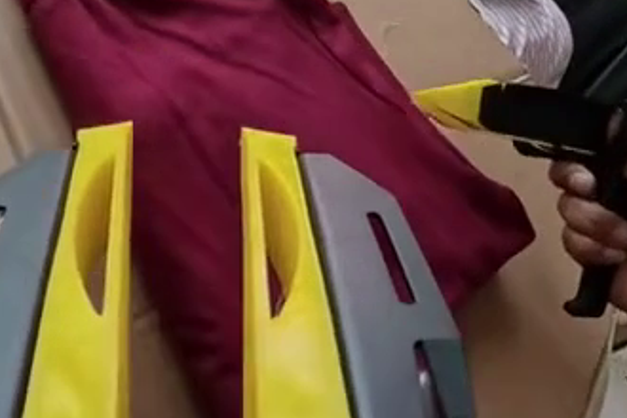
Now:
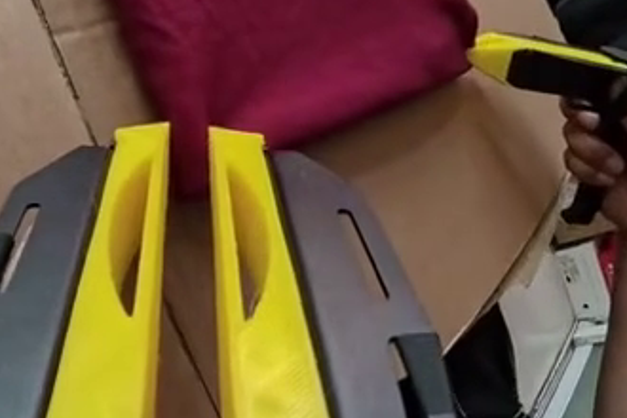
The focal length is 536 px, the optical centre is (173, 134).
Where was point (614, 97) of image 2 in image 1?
moved
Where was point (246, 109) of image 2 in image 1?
hidden
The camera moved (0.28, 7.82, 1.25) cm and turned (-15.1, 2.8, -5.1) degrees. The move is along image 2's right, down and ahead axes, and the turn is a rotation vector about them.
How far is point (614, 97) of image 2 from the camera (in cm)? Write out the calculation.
In image 1: it moved, so can't triangulate
Estimated depth ≈ 32.3 cm
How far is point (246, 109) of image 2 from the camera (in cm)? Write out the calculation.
In image 1: hidden, so can't triangulate
Estimated depth ≈ 29.3 cm
